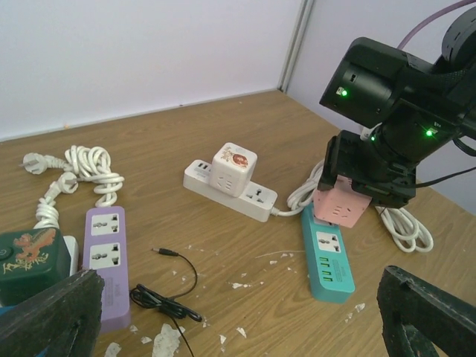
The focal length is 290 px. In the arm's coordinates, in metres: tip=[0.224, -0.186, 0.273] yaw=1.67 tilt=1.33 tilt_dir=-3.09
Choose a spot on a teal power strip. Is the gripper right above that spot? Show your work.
Teal power strip: at (331, 280)
Going straight down, the gripper lands: below the image
Error right in the image ≈ 0.170 m
Error up in the image ≈ 0.159 m
Image right, in the arm's axes = (cos(yaw), sin(yaw)) = (cos(1.67), sin(1.67)) = (-0.099, 0.995)
Image up, in the arm's axes = (-sin(yaw), cos(yaw)) = (-0.995, -0.099)
Move = error right × image right + error up × image up = 0.170 × (-0.099, 0.995) + 0.159 × (-0.995, -0.099) = (-0.175, 0.153) m
New position = tip + move = (0.224, -0.186) + (-0.175, 0.153) = (0.049, -0.033) m
Distance to move = √((-0.175)² + 0.153²) = 0.232 m
Lined up (within 0.02 m)? 0.232 ≥ 0.02, so no
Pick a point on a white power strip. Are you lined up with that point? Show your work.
White power strip: at (256, 200)
Going straight down, the gripper lands: below the image
Error right in the image ≈ 0.077 m
Error up in the image ≈ 0.292 m
Image right, in the arm's axes = (cos(yaw), sin(yaw)) = (cos(1.67), sin(1.67)) = (-0.099, 0.995)
Image up, in the arm's axes = (-sin(yaw), cos(yaw)) = (-0.995, -0.099)
Move = error right × image right + error up × image up = 0.077 × (-0.099, 0.995) + 0.292 × (-0.995, -0.099) = (-0.298, 0.048) m
New position = tip + move = (0.224, -0.186) + (-0.298, 0.048) = (-0.074, -0.138) m
Distance to move = √((-0.298)² + 0.048²) = 0.302 m
Lined up (within 0.02 m)? 0.302 ≥ 0.02, so no
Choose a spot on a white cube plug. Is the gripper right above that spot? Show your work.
White cube plug: at (233, 163)
Going straight down, the gripper lands: below the image
Error right in the image ≈ 0.028 m
Error up in the image ≈ 0.298 m
Image right, in the arm's axes = (cos(yaw), sin(yaw)) = (cos(1.67), sin(1.67)) = (-0.099, 0.995)
Image up, in the arm's axes = (-sin(yaw), cos(yaw)) = (-0.995, -0.099)
Move = error right × image right + error up × image up = 0.028 × (-0.099, 0.995) + 0.298 × (-0.995, -0.099) = (-0.299, -0.002) m
New position = tip + move = (0.224, -0.186) + (-0.299, -0.002) = (-0.075, -0.188) m
Distance to move = √((-0.299)² + (-0.002)²) = 0.299 m
Lined up (within 0.02 m)? 0.299 ≥ 0.02, so no
